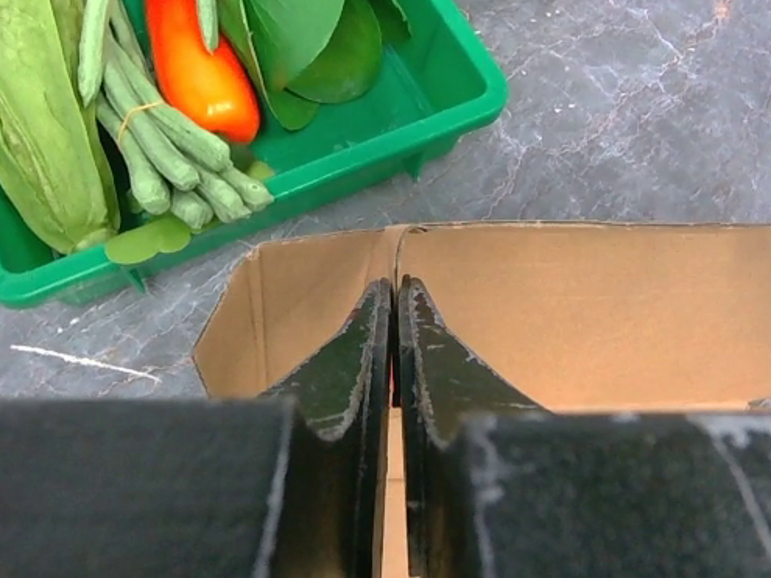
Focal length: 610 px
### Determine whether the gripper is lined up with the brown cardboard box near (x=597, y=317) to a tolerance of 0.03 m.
no

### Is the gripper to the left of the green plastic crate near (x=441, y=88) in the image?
yes

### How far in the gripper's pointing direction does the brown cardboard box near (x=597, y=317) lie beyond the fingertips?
Roughly 0.022 m ahead of the tips.

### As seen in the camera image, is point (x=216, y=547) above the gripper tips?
No.

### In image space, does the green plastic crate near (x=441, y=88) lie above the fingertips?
Yes.

